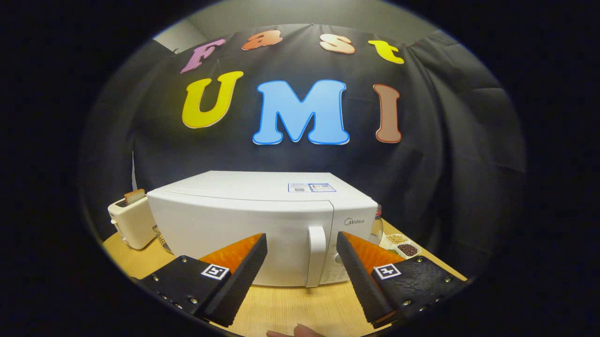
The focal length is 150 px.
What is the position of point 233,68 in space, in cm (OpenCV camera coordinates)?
(-32.0, -55.5, 47.7)

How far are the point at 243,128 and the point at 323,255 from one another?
20.89 inches

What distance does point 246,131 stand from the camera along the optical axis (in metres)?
0.521

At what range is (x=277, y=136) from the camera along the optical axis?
526mm

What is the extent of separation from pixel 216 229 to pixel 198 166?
501 millimetres

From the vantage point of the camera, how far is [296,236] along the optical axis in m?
0.190

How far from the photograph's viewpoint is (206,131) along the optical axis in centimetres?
51.2

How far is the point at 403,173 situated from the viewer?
0.569 m

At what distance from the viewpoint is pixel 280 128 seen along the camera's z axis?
52.3 centimetres

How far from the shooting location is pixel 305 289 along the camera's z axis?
24.1cm

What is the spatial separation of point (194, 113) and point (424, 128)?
1.043 meters

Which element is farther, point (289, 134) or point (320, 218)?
point (289, 134)

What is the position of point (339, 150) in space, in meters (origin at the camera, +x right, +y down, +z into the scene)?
(0.127, -0.100, 0.539)

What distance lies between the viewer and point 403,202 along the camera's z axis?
59.1 centimetres

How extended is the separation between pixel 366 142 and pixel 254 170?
0.438 m

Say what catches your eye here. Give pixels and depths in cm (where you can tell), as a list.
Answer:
- cream toaster (131, 222)
- white box-shaped microwave (262, 224): 18.1 cm
- light wooden table (290, 309)

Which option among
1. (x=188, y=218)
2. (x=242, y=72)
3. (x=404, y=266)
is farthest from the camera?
(x=242, y=72)

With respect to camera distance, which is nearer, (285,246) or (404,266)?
(404,266)
